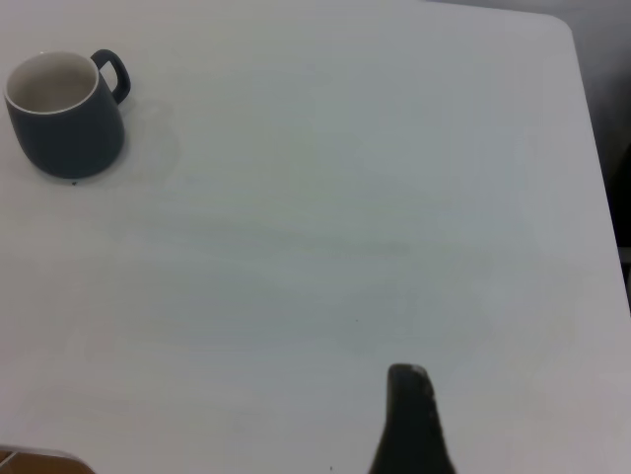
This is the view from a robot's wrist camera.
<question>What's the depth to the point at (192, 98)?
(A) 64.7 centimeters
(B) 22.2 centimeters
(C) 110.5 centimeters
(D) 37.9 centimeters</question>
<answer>(A) 64.7 centimeters</answer>
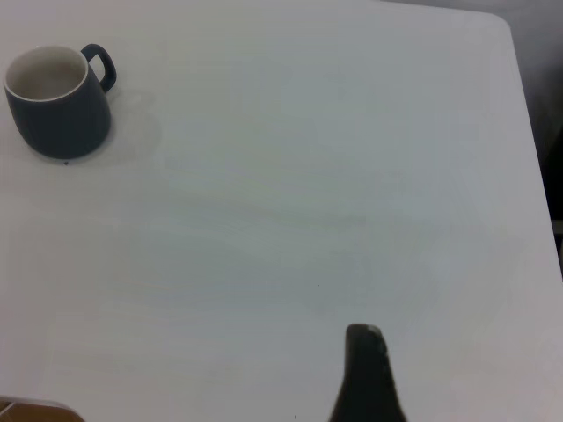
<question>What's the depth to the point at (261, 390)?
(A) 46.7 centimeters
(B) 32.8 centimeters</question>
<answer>(A) 46.7 centimeters</answer>
